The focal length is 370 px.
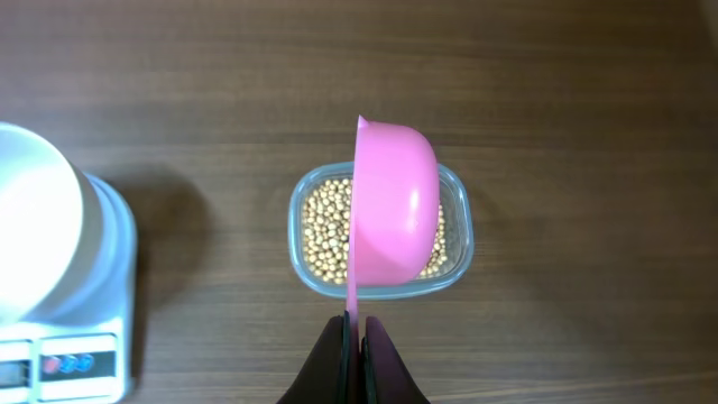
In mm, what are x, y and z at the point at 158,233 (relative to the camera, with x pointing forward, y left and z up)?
(376, 204, -34)

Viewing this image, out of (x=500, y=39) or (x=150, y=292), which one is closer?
(x=150, y=292)

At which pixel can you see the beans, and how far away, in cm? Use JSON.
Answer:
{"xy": [325, 229], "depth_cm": 32.1}

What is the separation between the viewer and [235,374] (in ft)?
1.142

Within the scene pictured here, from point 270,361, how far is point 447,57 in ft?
1.306

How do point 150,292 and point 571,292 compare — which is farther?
point 571,292

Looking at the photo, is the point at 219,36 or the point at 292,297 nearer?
the point at 292,297

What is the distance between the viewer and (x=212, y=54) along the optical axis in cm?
43.0

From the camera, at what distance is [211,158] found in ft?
1.308

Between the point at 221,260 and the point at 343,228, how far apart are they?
0.140 meters

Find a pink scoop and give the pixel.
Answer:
(395,202)

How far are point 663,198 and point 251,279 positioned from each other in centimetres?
47.4

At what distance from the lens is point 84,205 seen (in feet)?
0.922

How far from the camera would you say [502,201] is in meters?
0.406

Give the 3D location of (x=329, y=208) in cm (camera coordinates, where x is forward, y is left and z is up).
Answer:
(32.7, 2.3, -0.6)

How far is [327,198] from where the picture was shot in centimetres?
32.9

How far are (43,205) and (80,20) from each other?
0.244m

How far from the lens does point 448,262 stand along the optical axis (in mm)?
336

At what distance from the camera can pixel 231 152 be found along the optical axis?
0.402m
